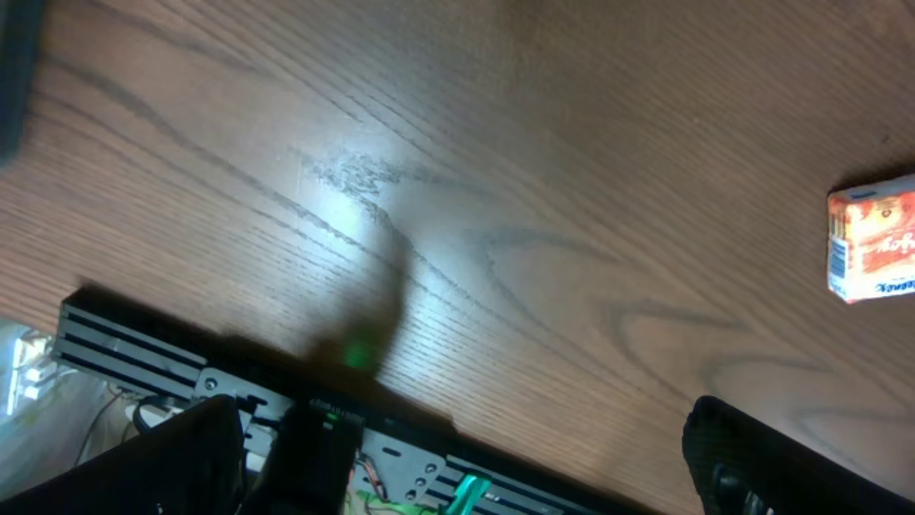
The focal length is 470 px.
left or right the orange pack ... right
